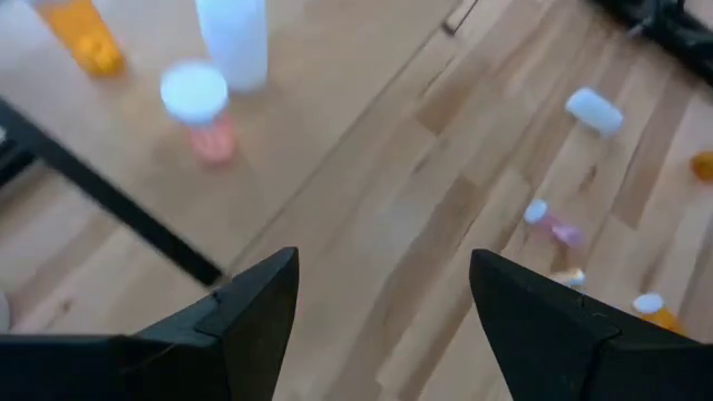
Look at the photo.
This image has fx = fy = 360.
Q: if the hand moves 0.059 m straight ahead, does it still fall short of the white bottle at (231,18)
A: Yes
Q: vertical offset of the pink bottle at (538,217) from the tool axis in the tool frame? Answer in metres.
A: down by 0.095
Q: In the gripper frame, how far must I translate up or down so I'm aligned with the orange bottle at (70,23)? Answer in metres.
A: up by 0.078
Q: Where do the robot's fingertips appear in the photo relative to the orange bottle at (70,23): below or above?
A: Below
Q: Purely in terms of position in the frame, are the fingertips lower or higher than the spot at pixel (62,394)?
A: Higher
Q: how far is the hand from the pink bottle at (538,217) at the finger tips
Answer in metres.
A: 0.346
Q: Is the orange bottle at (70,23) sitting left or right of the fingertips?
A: left
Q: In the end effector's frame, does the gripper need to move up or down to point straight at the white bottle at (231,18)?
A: up
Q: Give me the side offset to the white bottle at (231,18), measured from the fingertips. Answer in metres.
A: left by 0.070
